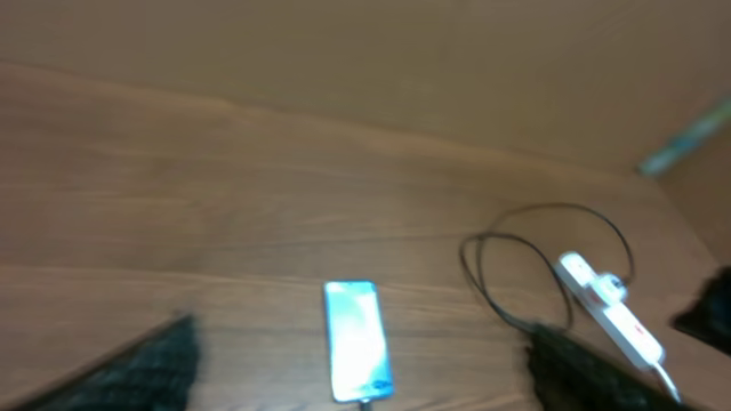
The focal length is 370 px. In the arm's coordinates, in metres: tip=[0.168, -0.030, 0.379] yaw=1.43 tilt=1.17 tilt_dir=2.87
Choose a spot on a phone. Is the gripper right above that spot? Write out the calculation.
Phone: at (361, 378)
Where the gripper would land: below the picture
Gap right in the picture ≈ 0.116 m
Gap up in the picture ≈ 0.096 m
Picture right, in the arm's axes = (cos(yaw), sin(yaw)) = (cos(1.43), sin(1.43)) = (0.140, 0.990)
Picture up, in the arm's axes = (-sin(yaw), cos(yaw)) = (-0.990, 0.140)
Move = gap right × picture right + gap up × picture up = 0.116 × (0.140, 0.990) + 0.096 × (-0.990, 0.140) = (-0.079, 0.128) m
New position = tip + move = (0.168, -0.030) + (-0.079, 0.128) = (0.089, 0.098) m
Length of the move = √((-0.079)² + 0.128²) = 0.150 m
Lined up (within 0.02 m)? 0.150 ≥ 0.02, so no
